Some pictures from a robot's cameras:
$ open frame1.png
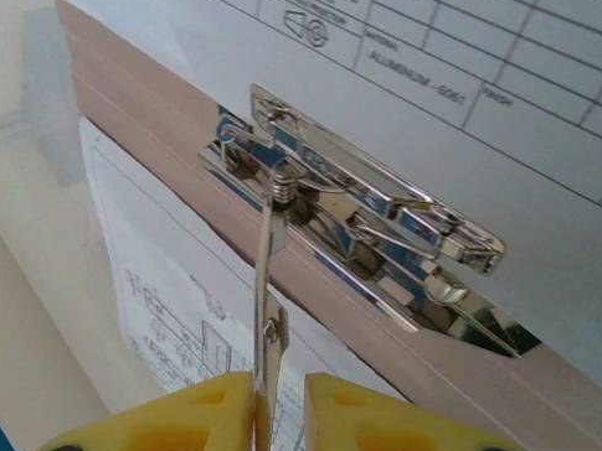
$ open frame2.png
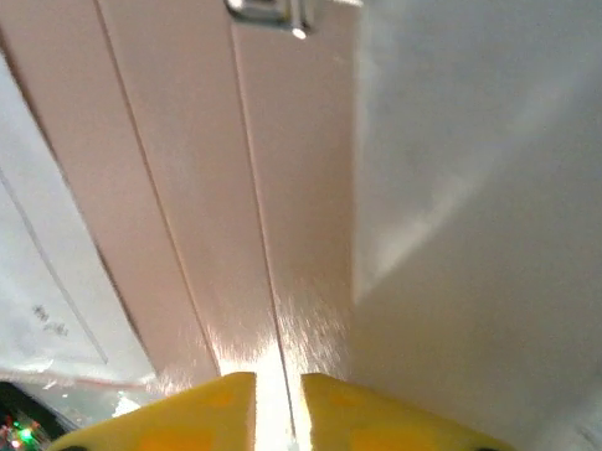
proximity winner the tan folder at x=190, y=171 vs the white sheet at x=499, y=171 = the white sheet
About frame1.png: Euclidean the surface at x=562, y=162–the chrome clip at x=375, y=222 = 4 cm
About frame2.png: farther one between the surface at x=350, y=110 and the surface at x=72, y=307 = the surface at x=72, y=307
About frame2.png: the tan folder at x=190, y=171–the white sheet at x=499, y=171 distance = 5 cm
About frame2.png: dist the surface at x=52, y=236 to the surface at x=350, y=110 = 8 cm
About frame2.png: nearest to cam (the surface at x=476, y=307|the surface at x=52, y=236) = the surface at x=476, y=307
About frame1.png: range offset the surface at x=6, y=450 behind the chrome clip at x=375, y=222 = 55 cm
